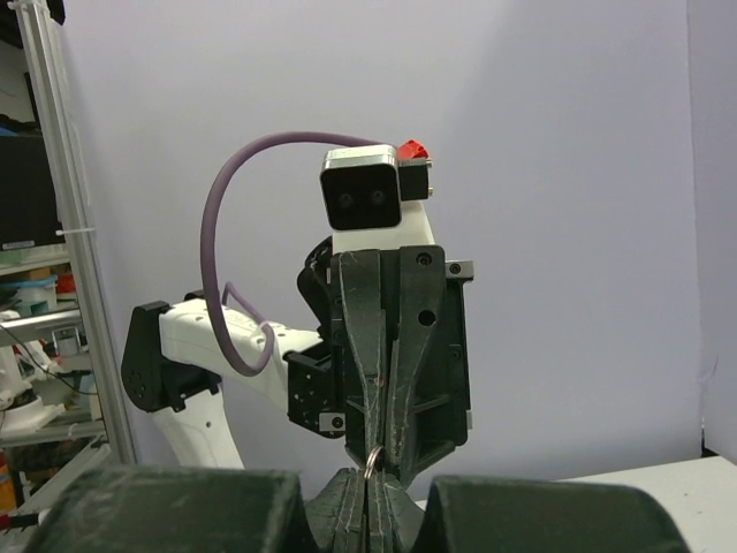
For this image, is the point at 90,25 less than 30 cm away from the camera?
no
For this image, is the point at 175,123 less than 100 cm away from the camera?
yes
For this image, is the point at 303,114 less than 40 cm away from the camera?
no
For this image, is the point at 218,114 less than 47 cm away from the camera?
no
